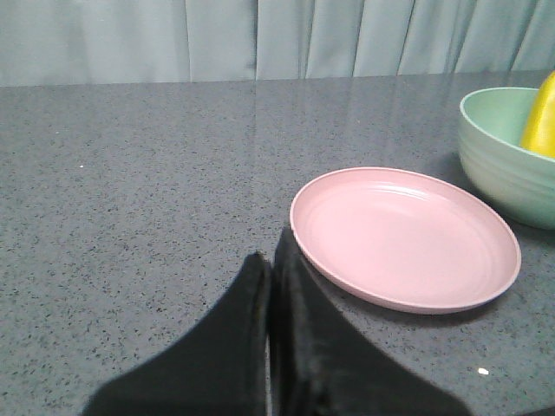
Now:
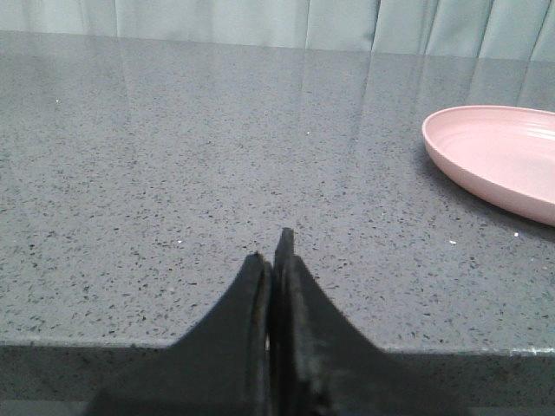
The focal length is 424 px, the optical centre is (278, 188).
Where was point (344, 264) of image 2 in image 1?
hidden
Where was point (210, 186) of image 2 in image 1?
[97, 315]
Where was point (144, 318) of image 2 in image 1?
out of view
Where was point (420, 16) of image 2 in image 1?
[296, 43]
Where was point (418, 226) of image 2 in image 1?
hidden
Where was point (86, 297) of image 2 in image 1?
out of view
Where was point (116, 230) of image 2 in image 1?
[6, 398]
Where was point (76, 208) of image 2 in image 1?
out of view
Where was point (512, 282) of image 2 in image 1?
hidden
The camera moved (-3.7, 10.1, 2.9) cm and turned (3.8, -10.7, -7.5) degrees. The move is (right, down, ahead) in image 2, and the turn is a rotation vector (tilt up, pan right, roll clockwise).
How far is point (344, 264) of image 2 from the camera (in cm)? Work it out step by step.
Same point in image 1: hidden, so can't triangulate
Estimated depth ≈ 22.9 cm
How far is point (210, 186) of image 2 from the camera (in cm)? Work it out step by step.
Same point in image 1: (97, 315)
Lens distortion: small
With the camera's turn undone = (97, 315) rotated by (-3.8, 10.7, 7.5) degrees = (166, 318)
Disparity in y = 318 - 186 = 132 px
Pixels from centre = 318 - 188 = 130 px
Depth = (focal length × move down - pixels from centre × move ahead) / disparity = (424 × 10.1 - 130 × 2.9) / 132 = (4282.4 - 377) / 132 = 3905.4 / 132 = 29.6 cm
